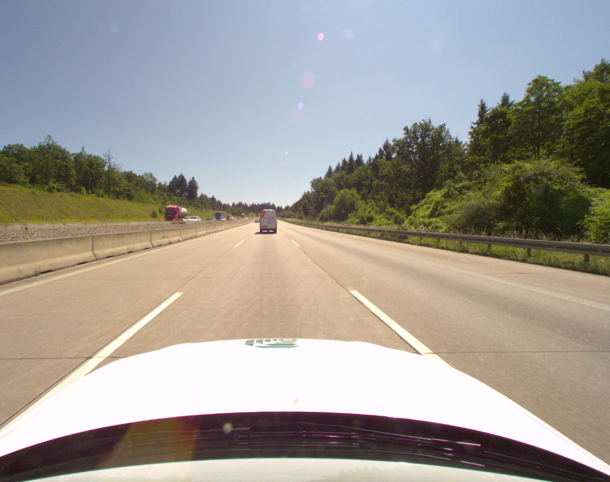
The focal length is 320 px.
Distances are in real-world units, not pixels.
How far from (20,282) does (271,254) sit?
28.4 ft

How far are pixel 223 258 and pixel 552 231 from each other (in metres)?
15.2

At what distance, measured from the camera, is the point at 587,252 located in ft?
32.7

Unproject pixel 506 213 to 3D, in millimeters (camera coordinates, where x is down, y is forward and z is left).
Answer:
(-1544, 18870, -10751)

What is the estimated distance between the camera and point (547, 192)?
655 inches

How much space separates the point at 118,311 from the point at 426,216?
99.8 ft

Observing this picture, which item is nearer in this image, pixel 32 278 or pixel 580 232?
pixel 32 278

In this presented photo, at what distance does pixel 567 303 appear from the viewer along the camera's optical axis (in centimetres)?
622

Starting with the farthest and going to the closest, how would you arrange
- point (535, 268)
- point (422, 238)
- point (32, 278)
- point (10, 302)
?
point (422, 238), point (535, 268), point (32, 278), point (10, 302)

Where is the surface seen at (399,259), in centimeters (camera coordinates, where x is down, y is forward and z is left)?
(62, 1260, -343)

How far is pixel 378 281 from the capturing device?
26.6ft

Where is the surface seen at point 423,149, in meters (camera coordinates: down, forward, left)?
(-15.96, 57.88, -20.06)

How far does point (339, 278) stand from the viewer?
28.0 ft

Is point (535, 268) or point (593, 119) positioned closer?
point (535, 268)

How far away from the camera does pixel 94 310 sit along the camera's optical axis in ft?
17.3

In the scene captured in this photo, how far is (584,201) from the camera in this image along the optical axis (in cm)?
1561

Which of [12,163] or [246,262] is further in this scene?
[12,163]

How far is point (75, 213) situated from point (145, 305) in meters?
57.4

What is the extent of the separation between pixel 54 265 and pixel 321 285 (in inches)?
338

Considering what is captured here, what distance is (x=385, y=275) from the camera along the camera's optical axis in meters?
9.16

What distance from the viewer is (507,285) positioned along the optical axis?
7.73 meters

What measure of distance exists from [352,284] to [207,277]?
12.5ft

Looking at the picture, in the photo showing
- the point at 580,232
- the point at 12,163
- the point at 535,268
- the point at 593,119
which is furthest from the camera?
the point at 12,163
